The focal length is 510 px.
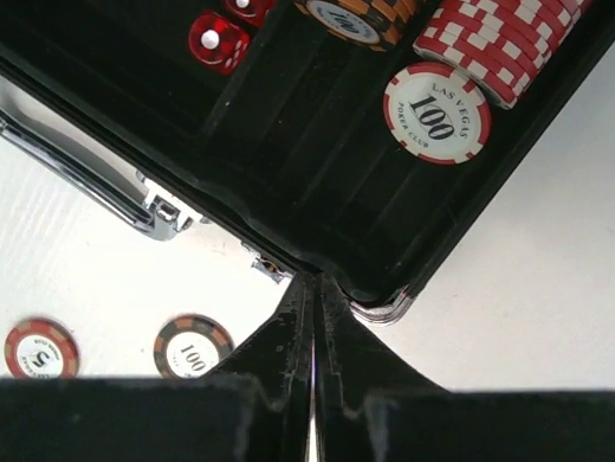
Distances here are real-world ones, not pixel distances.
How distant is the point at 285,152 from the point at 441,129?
5.8 cm

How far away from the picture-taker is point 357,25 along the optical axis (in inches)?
6.63

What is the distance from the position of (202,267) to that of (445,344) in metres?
0.12

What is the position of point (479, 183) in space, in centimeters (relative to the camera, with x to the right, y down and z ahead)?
(6.0, -1.7, 17.7)

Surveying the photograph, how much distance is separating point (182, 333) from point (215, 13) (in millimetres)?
144

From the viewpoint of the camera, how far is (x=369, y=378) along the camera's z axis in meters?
0.08

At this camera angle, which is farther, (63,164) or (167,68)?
(63,164)

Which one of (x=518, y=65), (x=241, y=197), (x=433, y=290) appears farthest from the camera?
(x=433, y=290)

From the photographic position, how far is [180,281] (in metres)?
0.24

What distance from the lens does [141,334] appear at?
0.824ft

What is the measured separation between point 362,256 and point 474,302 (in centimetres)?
6.1

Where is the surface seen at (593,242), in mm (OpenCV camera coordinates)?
(117, 5, 204)

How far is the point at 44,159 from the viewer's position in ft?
0.75

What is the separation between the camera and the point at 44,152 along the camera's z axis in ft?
0.75

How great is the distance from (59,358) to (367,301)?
168 millimetres

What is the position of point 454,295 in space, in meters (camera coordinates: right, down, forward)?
(0.064, 0.028, 0.219)

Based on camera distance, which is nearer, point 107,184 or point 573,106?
point 573,106

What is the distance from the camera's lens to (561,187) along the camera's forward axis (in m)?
0.20

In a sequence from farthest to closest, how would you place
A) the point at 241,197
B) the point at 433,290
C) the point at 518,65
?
the point at 433,290, the point at 241,197, the point at 518,65

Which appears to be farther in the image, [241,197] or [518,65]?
[241,197]

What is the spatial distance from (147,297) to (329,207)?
10.7 cm

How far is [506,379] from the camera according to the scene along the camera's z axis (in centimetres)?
22.4

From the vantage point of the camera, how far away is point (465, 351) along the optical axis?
8.83 inches
